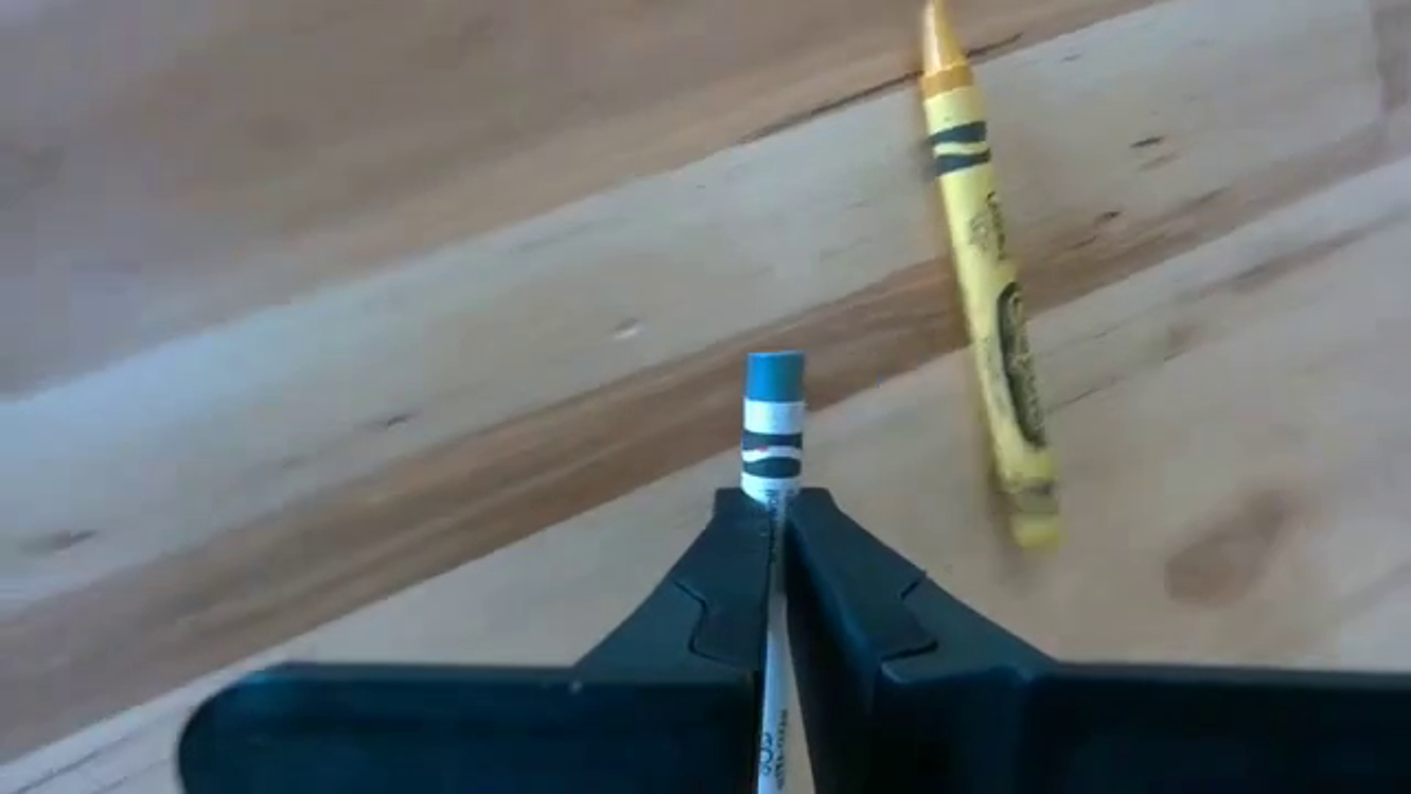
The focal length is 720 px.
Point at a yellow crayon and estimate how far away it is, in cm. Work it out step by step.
Location: (986, 331)
Edge pixels: (955, 279), (1015, 268)
Size in the image = sqrt((1015 - 955)^2 + (279 - 268)^2) = 61 px
True size: about 1.0 cm
Distance from the camera = focal length * true size / size in the image = 720 * 1.0 / 61 = 11.8 cm
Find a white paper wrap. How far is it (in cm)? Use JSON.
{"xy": [770, 442], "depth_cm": 10.4}
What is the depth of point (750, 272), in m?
0.117
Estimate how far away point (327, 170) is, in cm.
9.8
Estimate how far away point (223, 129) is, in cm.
9.4
